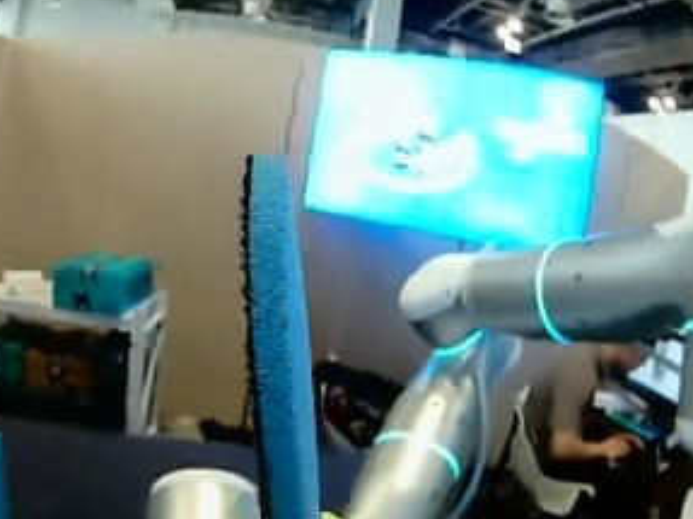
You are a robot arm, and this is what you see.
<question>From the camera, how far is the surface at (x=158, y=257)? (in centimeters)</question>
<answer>around 218.2 centimeters</answer>
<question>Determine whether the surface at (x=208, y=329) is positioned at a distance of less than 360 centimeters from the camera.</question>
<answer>yes</answer>
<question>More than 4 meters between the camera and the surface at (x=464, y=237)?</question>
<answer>no</answer>
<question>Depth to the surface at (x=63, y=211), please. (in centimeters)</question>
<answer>around 209.8 centimeters</answer>
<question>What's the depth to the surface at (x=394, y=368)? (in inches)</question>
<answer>around 86.9 inches</answer>
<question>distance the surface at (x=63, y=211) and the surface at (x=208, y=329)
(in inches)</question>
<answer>around 34.9 inches</answer>
